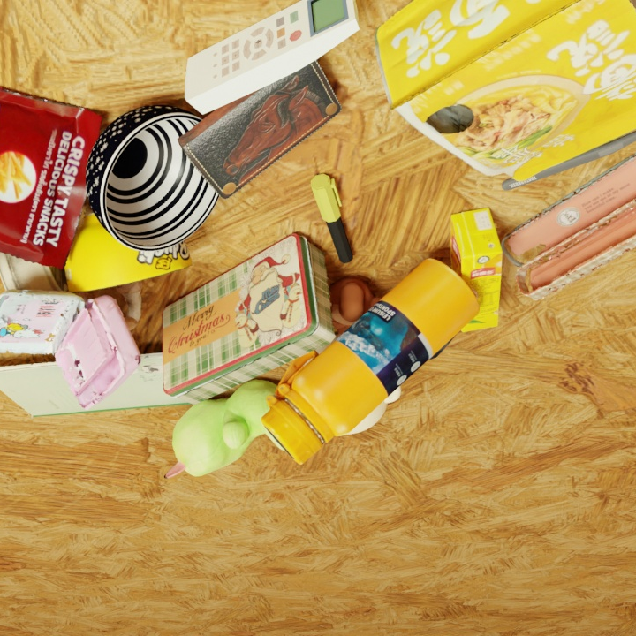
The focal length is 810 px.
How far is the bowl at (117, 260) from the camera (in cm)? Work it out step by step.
Opposite edges: (65, 262), (191, 262)
True size ≈ 11.7 cm
Size in pixels = 191 - 65 = 126 px
Depth = focal length * true size / size in pixels = 810 * 11.7 / 126 = 75.2 cm
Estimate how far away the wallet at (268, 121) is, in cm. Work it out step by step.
Opposite edges: (199, 170), (324, 73)
True size ≈ 12.6 cm
Size in pixels = sqrt((324 - 199)^2 + (170 - 73)^2) = 158 px
Depth = focal length * true size / size in pixels = 810 * 12.6 / 158 = 64.6 cm
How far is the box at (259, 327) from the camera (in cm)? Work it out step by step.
Opposite edges: (162, 354), (328, 283)
True size ≈ 18.8 cm
Size in pixels = sqrt((328 - 162)^2 + (354 - 283)^2) = 181 px
Depth = focal length * true size / size in pixels = 810 * 18.8 / 181 = 84.1 cm
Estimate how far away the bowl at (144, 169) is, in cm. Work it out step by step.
Opposite edges: (151, 105), (151, 251)
True size ≈ 12.2 cm
Size in pixels = 251 - 105 = 146 px
Depth = focal length * true size / size in pixels = 810 * 12.2 / 146 = 67.7 cm
